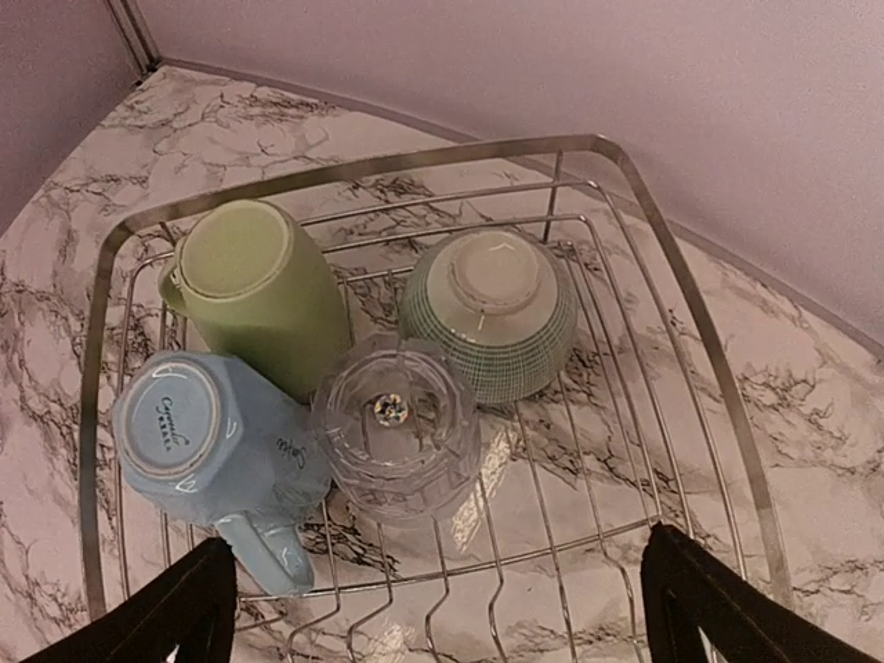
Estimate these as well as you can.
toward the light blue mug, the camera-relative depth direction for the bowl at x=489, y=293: closer
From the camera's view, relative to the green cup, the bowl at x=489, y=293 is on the right.
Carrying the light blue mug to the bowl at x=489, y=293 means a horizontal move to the right in the frame.
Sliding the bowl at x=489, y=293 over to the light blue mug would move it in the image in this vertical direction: down.
